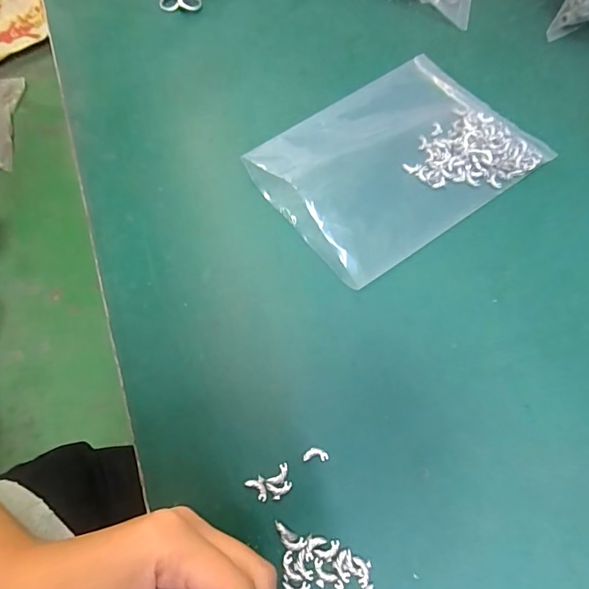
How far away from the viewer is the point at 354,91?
35.2 centimetres

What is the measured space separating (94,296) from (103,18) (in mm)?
758

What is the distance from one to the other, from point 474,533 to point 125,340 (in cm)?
24.0

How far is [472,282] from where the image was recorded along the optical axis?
11.38 inches

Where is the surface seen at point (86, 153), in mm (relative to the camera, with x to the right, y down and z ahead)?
(-171, -116, 347)

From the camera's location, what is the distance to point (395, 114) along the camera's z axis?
1.109ft

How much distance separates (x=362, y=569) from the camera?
0.225m

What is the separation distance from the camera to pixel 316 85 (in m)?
0.361

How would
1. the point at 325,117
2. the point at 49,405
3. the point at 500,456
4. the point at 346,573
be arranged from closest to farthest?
the point at 346,573
the point at 500,456
the point at 325,117
the point at 49,405

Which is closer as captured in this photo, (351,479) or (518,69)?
(351,479)

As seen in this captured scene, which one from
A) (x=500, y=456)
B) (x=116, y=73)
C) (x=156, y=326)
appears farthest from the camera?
(x=116, y=73)

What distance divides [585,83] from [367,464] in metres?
0.361

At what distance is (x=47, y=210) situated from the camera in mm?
1181

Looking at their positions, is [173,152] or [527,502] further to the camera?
[173,152]

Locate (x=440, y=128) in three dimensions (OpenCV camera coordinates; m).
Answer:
(0.116, -0.132, 0.336)

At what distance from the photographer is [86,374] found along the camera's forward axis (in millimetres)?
1035

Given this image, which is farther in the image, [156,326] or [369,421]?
[156,326]

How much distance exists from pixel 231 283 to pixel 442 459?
0.175 metres

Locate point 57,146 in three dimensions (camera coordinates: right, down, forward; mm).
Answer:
(-712, -444, 1271)

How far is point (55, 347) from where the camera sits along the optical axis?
1029mm

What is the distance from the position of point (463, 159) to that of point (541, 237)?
0.080m

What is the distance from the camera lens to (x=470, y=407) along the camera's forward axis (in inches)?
10.22

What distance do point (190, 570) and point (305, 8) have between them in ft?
1.508
